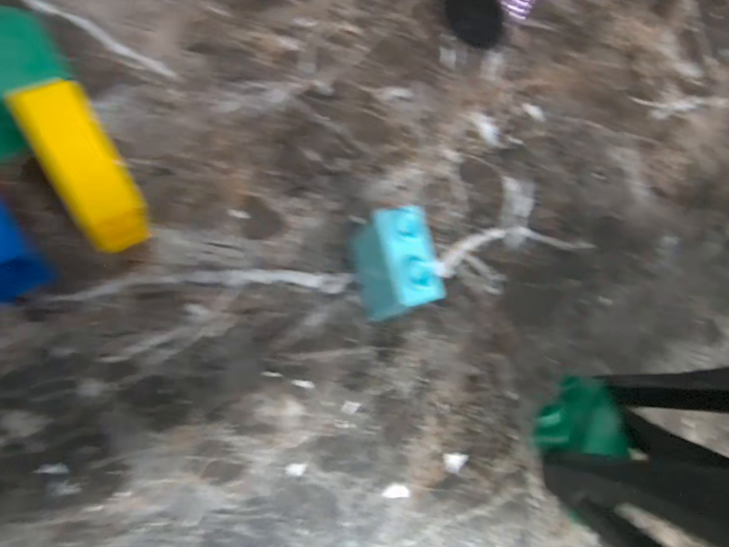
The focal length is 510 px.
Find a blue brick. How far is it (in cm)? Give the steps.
Location: (395, 265)
Edge pixels: (381, 210), (407, 310)
Size in pixels = √((407 − 381)² + (310 − 210)²) = 103 px
Real size ≈ 3.3 cm
Depth = focal length × real size ÷ size in pixels = 510 × 3.3 ÷ 103 = 16.3 cm
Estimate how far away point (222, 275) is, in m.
0.186
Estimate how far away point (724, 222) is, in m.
0.304
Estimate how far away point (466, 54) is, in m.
0.241
